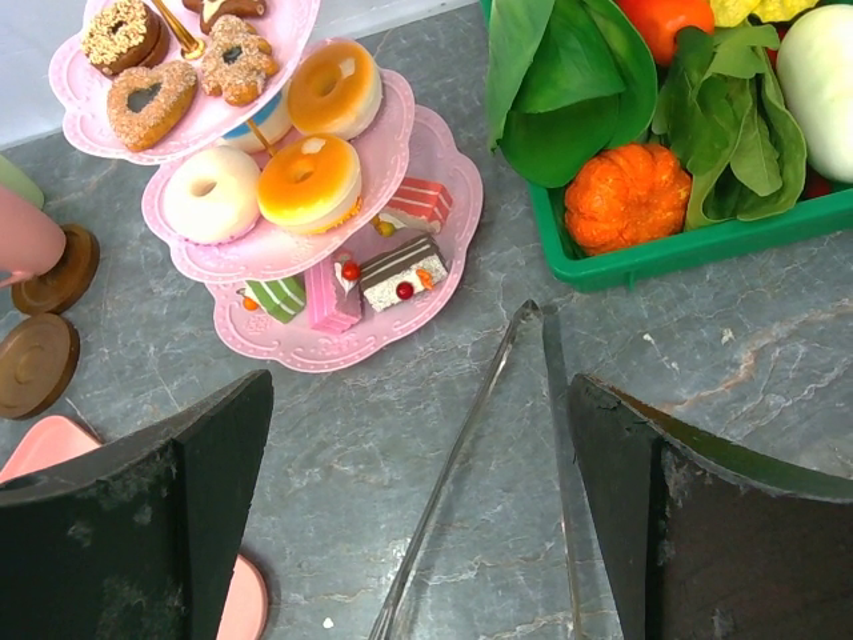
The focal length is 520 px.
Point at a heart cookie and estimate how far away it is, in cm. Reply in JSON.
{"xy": [149, 100], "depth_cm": 25.8}
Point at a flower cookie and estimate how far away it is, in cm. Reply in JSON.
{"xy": [237, 63], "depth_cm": 25.3}
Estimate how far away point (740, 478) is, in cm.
7.5
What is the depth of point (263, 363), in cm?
44.2
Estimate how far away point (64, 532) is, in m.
0.06
